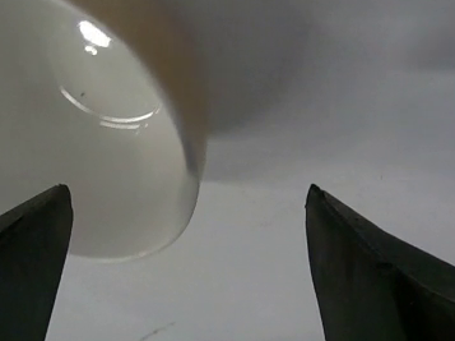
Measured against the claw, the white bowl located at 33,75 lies left.
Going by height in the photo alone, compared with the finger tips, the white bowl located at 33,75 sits higher.
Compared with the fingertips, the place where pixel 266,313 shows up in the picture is lower.
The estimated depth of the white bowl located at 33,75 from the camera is 207 millimetres.
